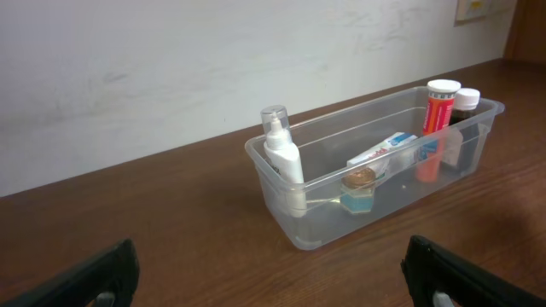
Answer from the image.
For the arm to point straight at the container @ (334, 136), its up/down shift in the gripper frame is 8.6 cm down.
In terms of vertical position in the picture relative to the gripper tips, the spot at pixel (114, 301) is further down.
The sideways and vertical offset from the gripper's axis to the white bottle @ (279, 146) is 0.7 cm right and 6.0 cm down.
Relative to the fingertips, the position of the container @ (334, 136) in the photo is higher.
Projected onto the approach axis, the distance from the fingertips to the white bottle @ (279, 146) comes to 21.9 cm.
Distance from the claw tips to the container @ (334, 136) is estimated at 33.5 cm.
